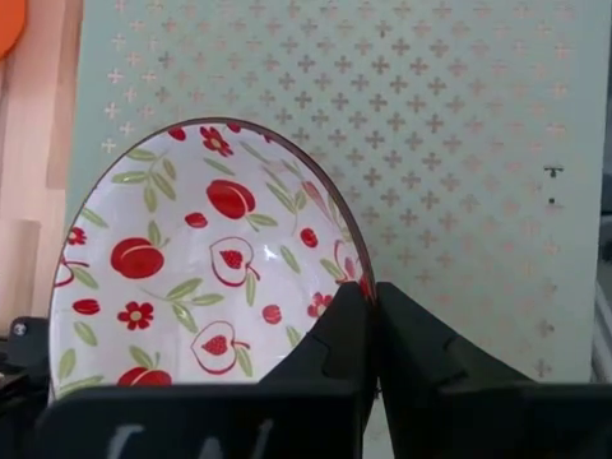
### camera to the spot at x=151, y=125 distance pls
7.5 inches

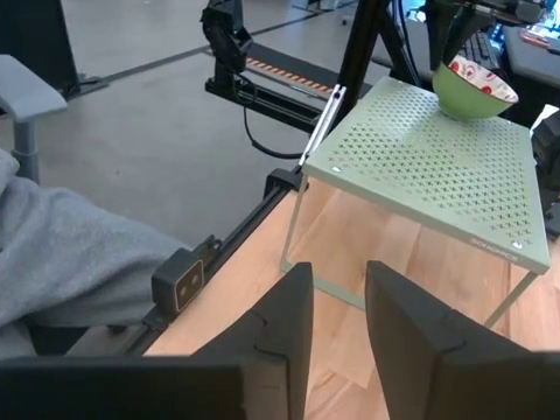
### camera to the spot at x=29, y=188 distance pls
27.4 inches

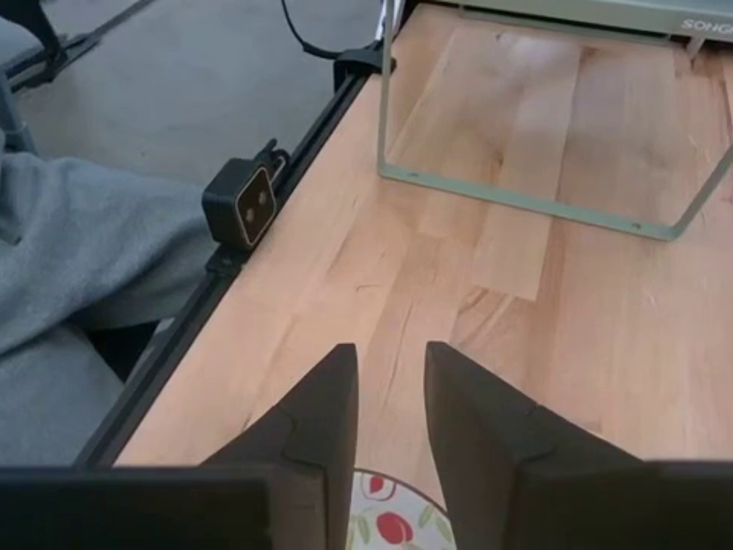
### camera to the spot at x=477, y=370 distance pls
3.6 inches

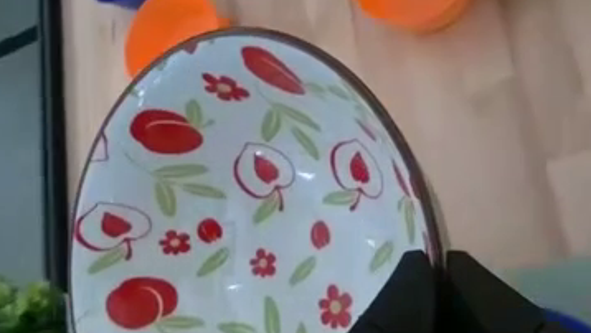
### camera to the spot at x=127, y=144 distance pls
6.0 inches

